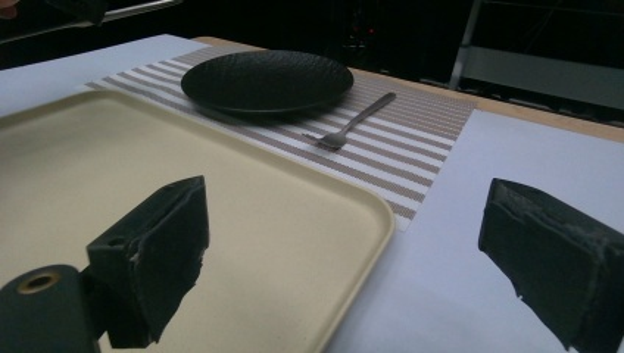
**What distance separates the surface at column 376, row 214 from the camera, in millimeters?**
228 mm

**Pick the nearer of the surface at column 418, row 202 and the surface at column 91, row 143.**
the surface at column 418, row 202

**How far apart are the surface at column 423, row 318 and the surface at column 91, row 143 in real space, point to point, in millimeters?**
315 mm

**What's the distance to the surface at column 423, row 318 from the camera position, in millimeters?**
173 mm

**Does the surface at column 312, row 225 fall at a range of less than 290 mm from the camera? Answer yes or no.**
yes

